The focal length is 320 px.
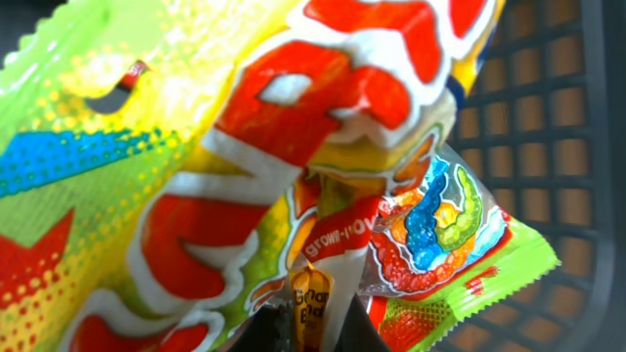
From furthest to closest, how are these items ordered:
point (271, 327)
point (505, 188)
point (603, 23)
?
point (505, 188)
point (603, 23)
point (271, 327)

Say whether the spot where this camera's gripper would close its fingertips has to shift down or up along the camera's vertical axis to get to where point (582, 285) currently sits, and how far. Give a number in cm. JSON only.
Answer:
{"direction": "down", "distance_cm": 3.7}

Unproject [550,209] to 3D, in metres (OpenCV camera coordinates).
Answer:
(0.165, 0.023, 0.220)

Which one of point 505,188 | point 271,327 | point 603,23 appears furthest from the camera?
point 505,188

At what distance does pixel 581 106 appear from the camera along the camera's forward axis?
0.669 ft

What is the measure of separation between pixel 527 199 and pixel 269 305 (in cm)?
23.1

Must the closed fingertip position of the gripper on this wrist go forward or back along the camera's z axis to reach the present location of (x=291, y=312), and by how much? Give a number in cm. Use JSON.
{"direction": "back", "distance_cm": 2.0}

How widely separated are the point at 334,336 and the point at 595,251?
21.7 cm

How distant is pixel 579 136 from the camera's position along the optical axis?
20.6cm

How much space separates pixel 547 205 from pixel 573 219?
17 millimetres

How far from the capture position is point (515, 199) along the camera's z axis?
0.780ft

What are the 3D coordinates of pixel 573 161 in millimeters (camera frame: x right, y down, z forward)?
(173, -10, 209)

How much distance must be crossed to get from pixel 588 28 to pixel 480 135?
0.301 feet

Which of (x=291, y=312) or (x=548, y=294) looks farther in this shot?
(x=548, y=294)

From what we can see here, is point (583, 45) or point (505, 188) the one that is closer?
point (583, 45)

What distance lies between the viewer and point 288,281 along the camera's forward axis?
80mm

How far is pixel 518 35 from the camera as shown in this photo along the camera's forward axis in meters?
0.227

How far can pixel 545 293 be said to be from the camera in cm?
22.0

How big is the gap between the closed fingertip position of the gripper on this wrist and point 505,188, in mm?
212

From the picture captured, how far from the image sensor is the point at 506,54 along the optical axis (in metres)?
0.235

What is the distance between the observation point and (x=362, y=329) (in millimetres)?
65

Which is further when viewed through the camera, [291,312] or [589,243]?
[589,243]

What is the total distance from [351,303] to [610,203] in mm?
216

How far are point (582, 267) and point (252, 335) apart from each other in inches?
9.38

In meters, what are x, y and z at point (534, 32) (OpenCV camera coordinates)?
(0.154, -0.101, 0.219)

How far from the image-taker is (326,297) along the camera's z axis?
0.249 ft

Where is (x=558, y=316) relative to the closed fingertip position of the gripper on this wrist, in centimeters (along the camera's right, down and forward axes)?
(16.5, 6.0, 11.5)
